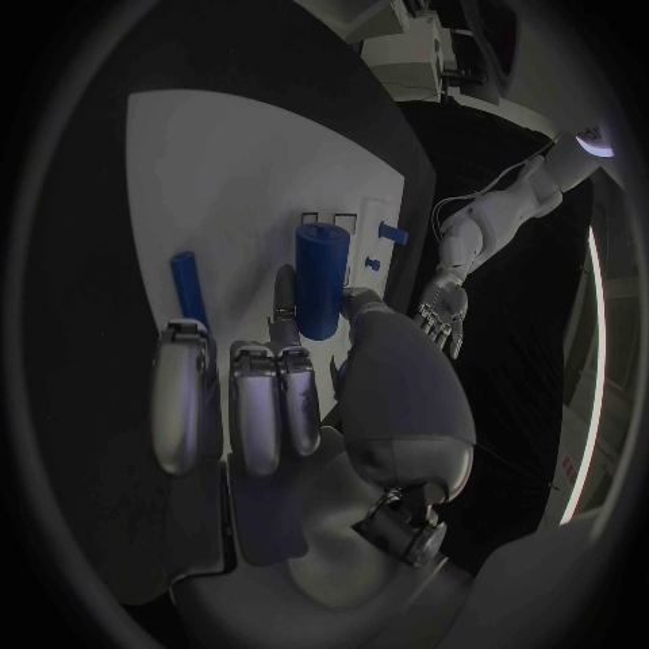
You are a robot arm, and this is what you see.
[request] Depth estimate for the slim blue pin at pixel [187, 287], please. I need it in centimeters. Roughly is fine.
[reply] 8 centimeters
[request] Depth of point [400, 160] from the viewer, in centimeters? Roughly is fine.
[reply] 26 centimeters
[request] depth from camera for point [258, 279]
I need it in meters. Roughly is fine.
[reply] 0.14 meters
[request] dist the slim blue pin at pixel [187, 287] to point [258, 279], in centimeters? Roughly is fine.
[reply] 6 centimeters
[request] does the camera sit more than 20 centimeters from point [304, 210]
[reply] No
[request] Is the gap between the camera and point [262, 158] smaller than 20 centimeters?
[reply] Yes
